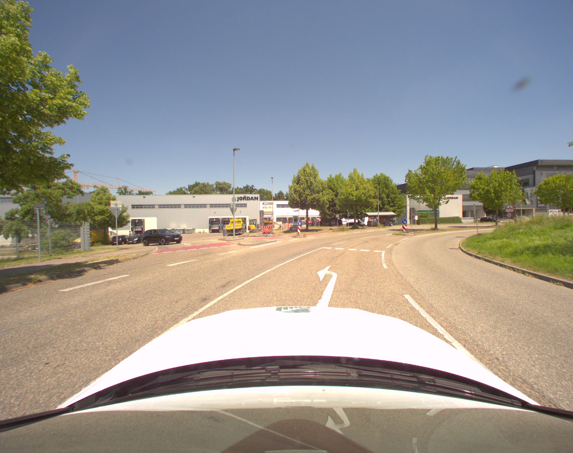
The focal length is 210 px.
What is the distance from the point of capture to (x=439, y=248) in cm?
1303

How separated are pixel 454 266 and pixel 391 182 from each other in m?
40.7

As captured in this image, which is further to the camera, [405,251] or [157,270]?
[405,251]

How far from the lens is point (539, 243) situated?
9.00 m

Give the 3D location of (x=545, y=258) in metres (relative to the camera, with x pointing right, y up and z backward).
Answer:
(8.60, -1.09, -7.22)

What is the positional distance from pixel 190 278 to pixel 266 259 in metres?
3.73

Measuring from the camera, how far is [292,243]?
1588cm

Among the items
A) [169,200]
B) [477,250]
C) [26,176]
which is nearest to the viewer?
[26,176]

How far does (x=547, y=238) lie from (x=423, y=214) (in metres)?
41.3

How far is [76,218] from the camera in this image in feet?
70.2

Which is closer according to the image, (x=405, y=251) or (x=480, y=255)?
(x=480, y=255)

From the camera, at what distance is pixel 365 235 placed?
76.2 ft

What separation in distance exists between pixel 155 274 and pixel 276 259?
14.6ft

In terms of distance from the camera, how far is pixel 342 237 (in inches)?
826

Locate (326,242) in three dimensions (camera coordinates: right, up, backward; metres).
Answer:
(2.82, -1.32, -16.71)

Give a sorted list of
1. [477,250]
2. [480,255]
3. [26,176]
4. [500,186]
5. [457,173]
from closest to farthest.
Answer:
[26,176]
[480,255]
[477,250]
[457,173]
[500,186]

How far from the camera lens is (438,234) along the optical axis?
2337cm

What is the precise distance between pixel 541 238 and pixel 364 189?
22.1 meters

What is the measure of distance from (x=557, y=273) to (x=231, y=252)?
38.6 ft

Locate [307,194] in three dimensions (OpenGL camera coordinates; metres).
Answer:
(2.38, 4.37, -30.51)

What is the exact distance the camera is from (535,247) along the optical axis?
8448 mm

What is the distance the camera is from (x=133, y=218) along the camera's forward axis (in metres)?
61.7
